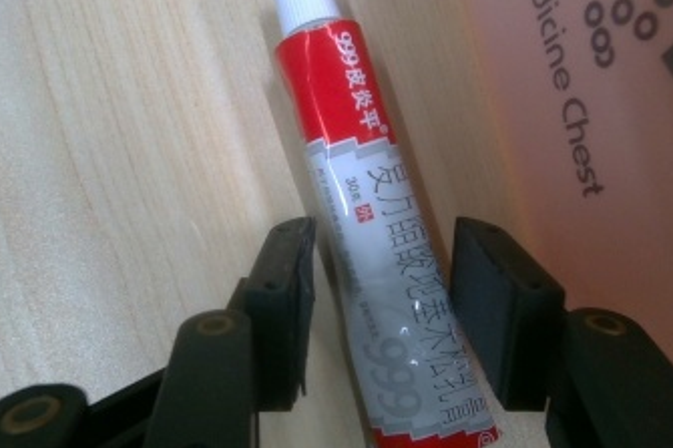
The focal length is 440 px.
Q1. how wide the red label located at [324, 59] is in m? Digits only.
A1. 0.02

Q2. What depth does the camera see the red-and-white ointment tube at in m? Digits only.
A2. 0.10

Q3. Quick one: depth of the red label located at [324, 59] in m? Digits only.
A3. 0.10

